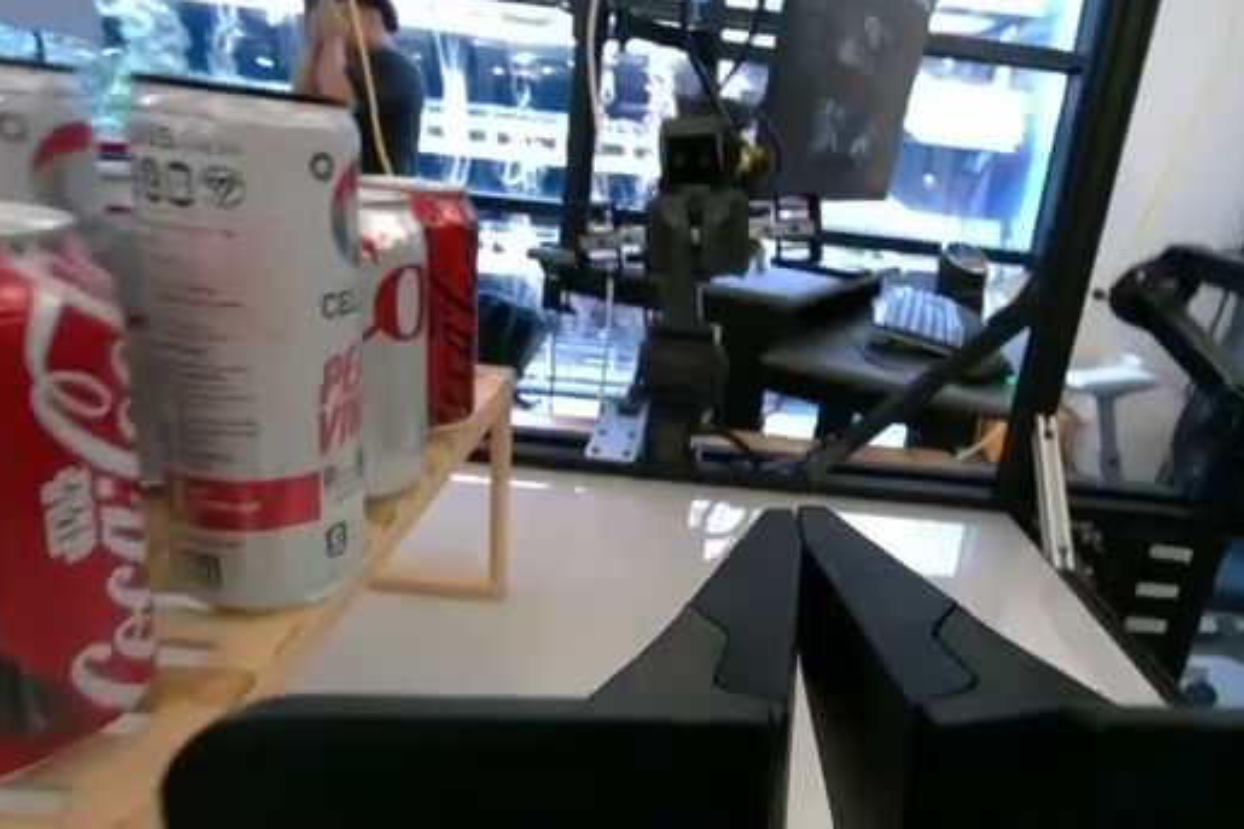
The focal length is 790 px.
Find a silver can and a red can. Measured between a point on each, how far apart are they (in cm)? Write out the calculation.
Silver can: at (390, 225), depth ~ 29.0 cm
Red can: at (445, 211), depth ~ 36.0 cm
Difference in the image plane ~ 2.3 cm
Depth difference = 36.0 - 29.0 = 7.0 cm
Distance = sqrt(difference in the image plane**2 + depth difference**2) = sqrt(2.3**2 + 7.0**2) = 7.4 cm
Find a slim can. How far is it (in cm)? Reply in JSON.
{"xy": [15, 129], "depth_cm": 20.7}
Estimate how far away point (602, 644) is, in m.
0.525
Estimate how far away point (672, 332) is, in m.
0.767
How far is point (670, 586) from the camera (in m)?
0.605
